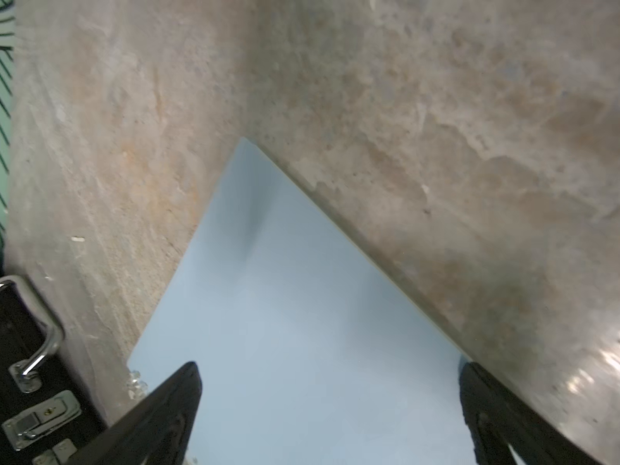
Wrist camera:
(1) Need depth of point 601,196 from the camera.
Solution: From where the picture was taken, point 601,196 is about 0.075 m away.
(2) Need depth of point 215,271 from the camera.
Solution: From where the picture was taken, point 215,271 is about 0.161 m away.
(3) Need depth of point 210,166 from the camera.
Solution: From where the picture was taken, point 210,166 is about 0.154 m away.
(4) Need depth of point 319,157 from the camera.
Solution: From where the picture was taken, point 319,157 is about 0.121 m away.
